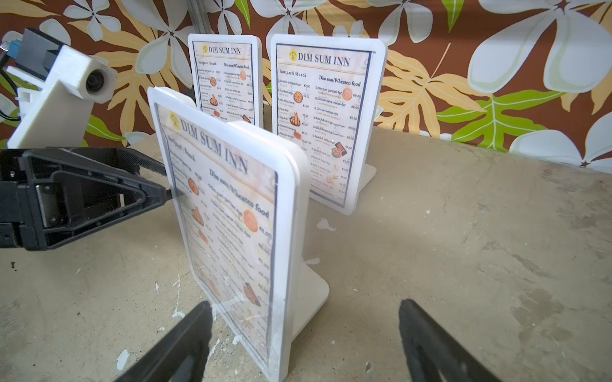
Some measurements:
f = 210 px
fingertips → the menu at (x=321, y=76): 26.5 cm
